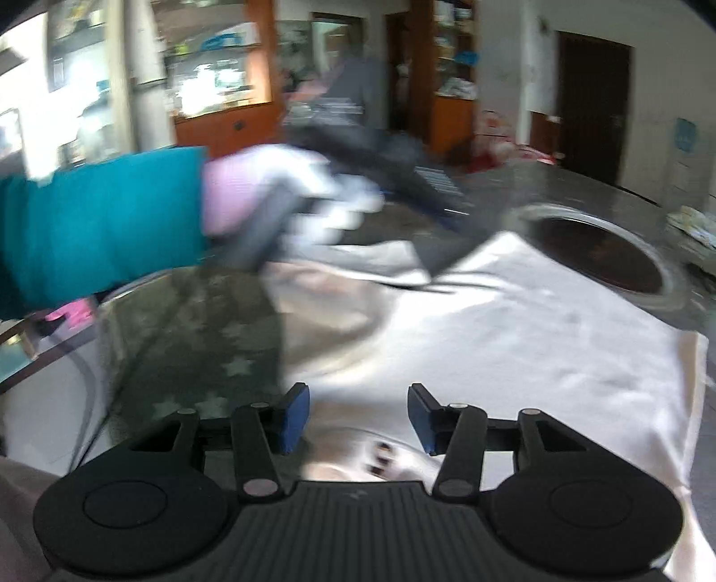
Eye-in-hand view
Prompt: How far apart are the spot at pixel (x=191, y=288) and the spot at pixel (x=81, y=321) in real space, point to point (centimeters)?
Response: 142.7 cm

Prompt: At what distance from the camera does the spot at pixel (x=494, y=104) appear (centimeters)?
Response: 294.0 cm

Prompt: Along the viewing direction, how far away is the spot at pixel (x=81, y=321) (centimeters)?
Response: 117.4 cm

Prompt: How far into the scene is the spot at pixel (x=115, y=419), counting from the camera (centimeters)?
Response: 18.5 cm

